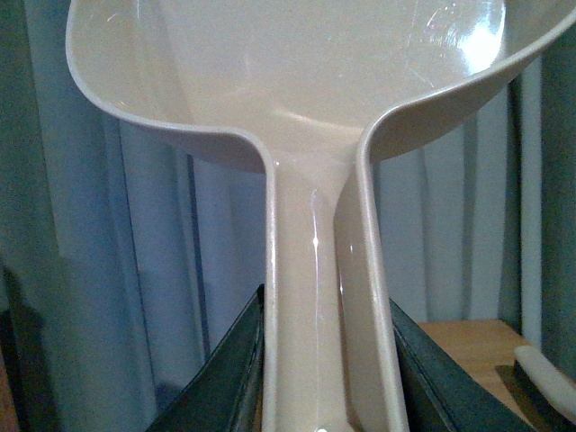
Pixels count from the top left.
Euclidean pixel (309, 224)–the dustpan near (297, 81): 0.106 m
